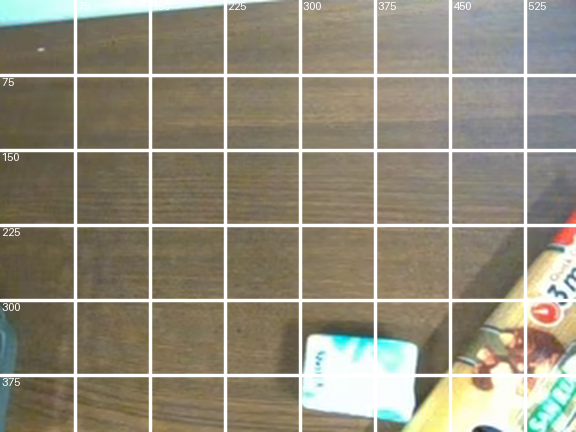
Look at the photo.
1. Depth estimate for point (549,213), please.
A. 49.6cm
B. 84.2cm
A
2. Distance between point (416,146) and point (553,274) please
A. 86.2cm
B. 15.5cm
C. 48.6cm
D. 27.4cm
B
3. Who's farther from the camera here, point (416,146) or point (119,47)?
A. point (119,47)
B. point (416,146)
A
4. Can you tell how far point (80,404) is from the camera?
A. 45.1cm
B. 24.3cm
A
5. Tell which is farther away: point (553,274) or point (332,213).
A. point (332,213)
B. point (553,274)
A
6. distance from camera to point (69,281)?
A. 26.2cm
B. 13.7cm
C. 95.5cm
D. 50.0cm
D
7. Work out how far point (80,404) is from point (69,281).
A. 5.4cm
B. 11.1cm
B
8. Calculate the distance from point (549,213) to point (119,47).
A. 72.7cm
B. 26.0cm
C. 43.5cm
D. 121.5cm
C
